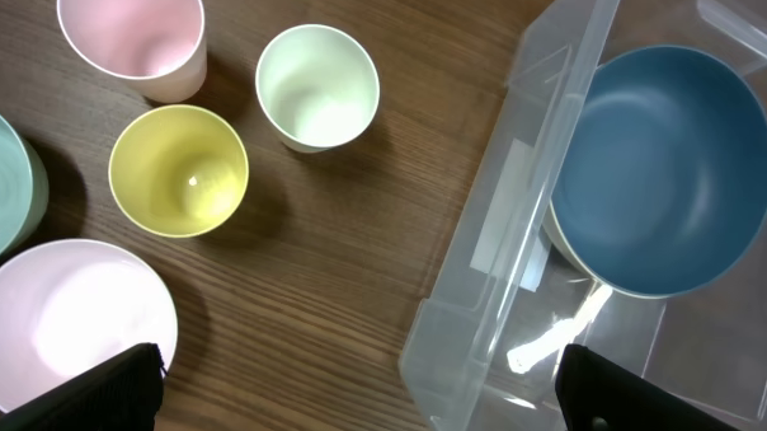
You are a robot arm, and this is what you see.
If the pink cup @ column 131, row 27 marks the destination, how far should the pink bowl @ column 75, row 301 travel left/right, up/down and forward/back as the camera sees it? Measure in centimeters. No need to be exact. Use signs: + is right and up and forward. (4, 20, 0)
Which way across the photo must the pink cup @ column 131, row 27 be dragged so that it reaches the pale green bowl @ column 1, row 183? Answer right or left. left
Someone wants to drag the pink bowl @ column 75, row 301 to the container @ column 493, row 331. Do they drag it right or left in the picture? right
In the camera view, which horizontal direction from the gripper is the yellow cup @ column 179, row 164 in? left
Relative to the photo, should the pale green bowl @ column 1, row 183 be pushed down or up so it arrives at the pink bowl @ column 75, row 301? down
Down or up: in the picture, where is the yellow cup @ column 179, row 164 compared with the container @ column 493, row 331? up
